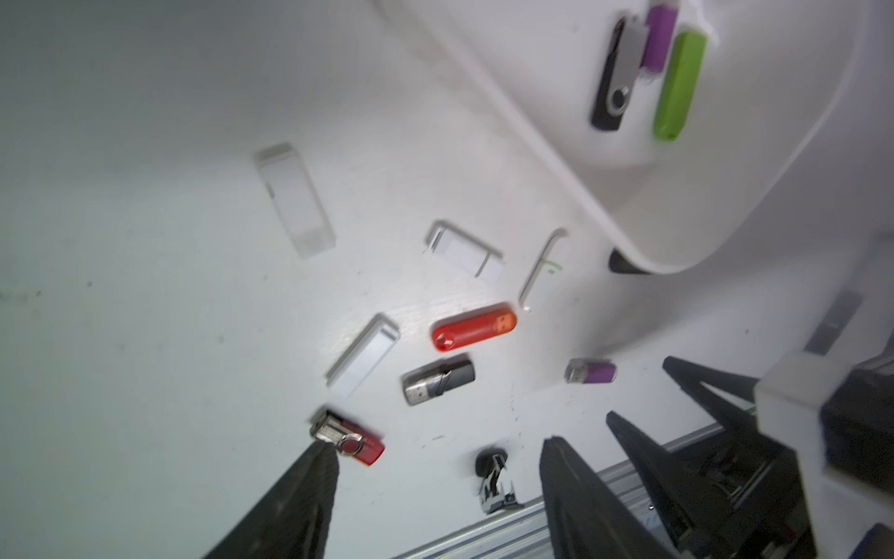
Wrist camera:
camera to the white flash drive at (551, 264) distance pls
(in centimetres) 22.6
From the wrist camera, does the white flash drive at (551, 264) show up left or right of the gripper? right
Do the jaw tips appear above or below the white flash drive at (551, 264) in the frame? below
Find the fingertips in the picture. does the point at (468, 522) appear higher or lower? lower
